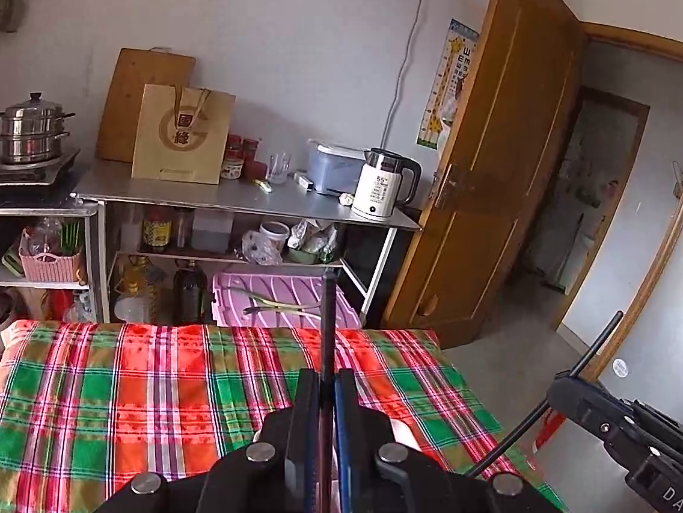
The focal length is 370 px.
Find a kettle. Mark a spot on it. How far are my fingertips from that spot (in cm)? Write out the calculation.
Where the fingertips would meet: pixel (328, 380), depth ≈ 13.1 cm
Kettle: pixel (374, 200), depth ≈ 125.0 cm
Forward = object depth − fingertip depth = 125.0 − 13.1 = 111.9 cm
Right of the fingertips ≈ 15.9 cm
Down from the fingertips ≈ -32.3 cm
Straight-line distance = √(forward² + right² + down²) = √(111.9² + 15.9² + (-32.3)²) = 117.5 cm
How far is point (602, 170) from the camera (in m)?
2.721
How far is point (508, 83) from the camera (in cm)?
118.4
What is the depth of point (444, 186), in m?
1.325
